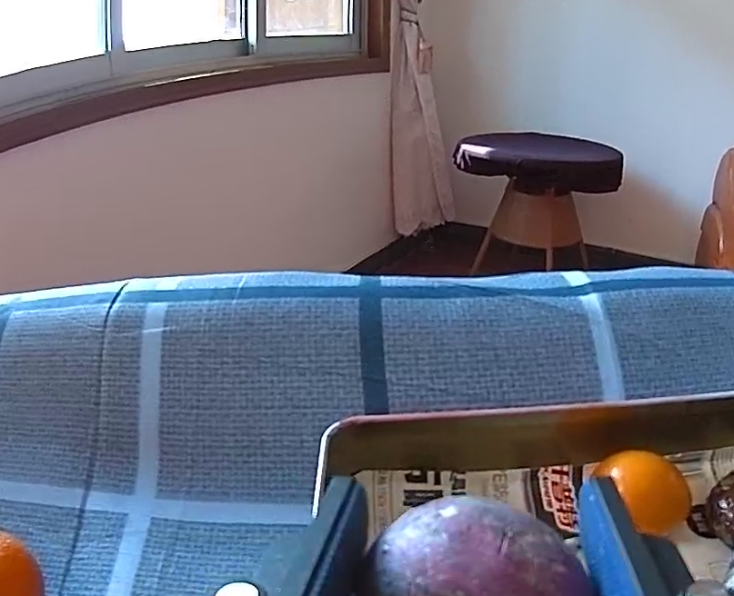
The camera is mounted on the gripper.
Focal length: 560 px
Depth estimate for the spot at 60,205, please. (in m) No need to be exact. Answer in JSON.

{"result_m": 1.1}

Which of the two, the spot at 189,60 or the spot at 702,48, is further from the camera? Answer in JSON.

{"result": "spot at 702,48"}

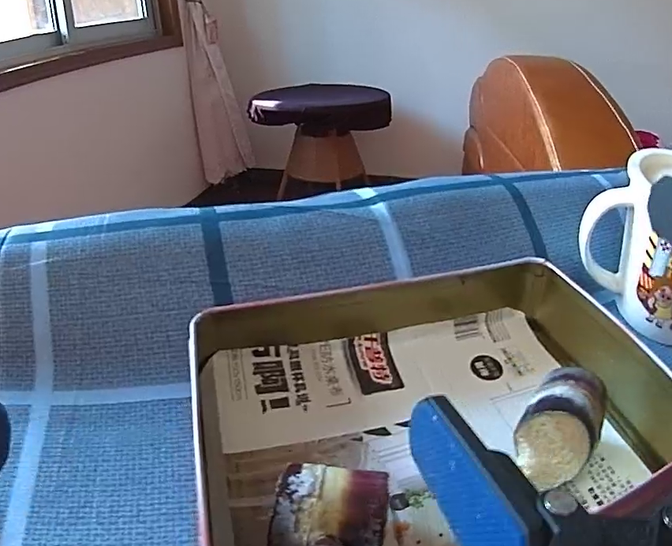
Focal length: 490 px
Depth estimate for the spot at 517,161, please. (in m) No need to be exact. Answer in JSON.

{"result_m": 1.3}

Which of the two, the spot at 439,88 or the spot at 283,420, is further from the camera? Answer in JSON.

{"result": "spot at 439,88"}

